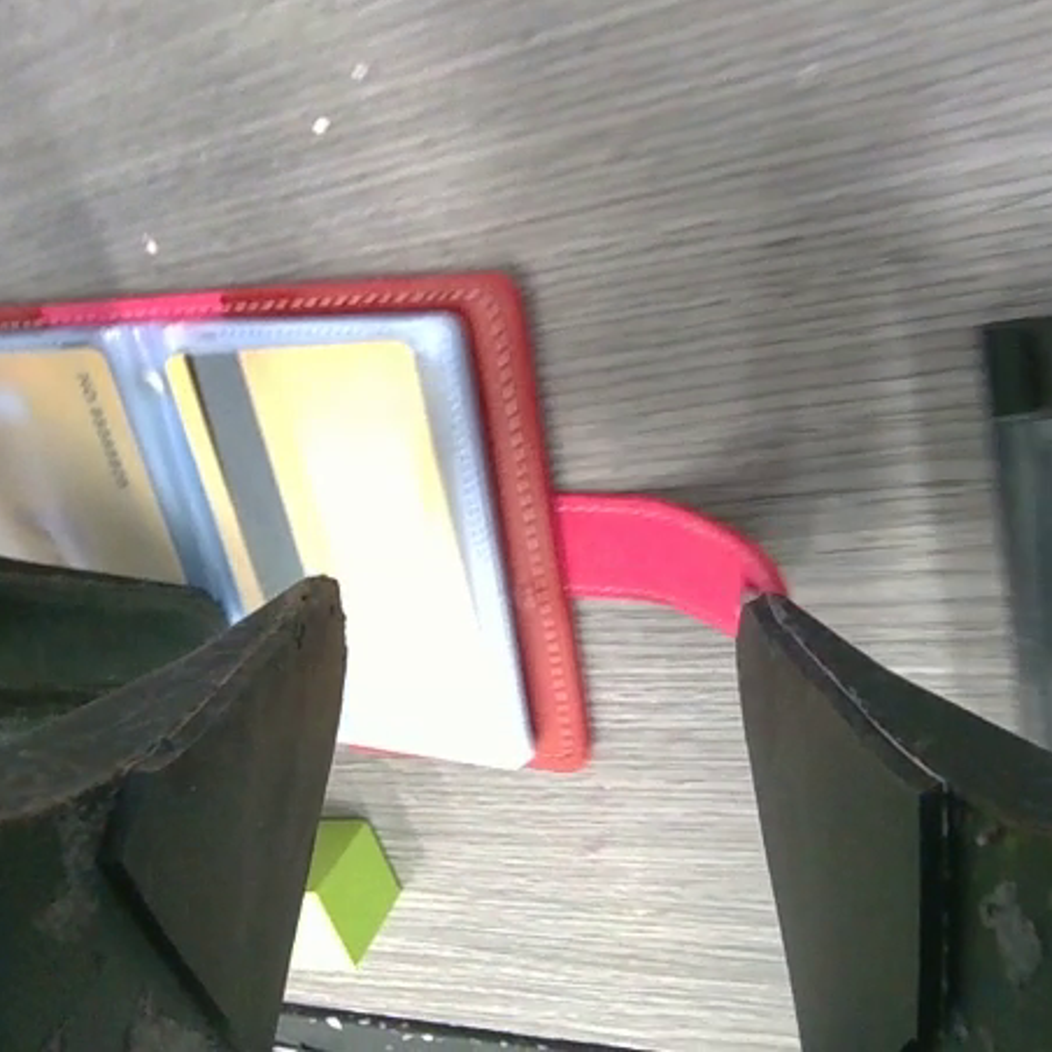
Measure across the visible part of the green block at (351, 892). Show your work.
Physical size ≈ 3.3 cm
Edges: (336, 970), (366, 822)
Size in pixels = √((366 − 336)² + (970 − 822)²) = 151 px
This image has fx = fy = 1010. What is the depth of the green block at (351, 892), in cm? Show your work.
Depth = focal length × physical size / size in pixels = 1010 × 3.3 / 151 = 22.1 cm
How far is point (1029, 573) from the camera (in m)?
0.126
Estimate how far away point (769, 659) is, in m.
0.128
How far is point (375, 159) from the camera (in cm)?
16.6
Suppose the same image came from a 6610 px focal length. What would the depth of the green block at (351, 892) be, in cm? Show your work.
Depth = focal length × physical size / size in pixels = 6610 × 3.3 / 151 = 144.5 cm
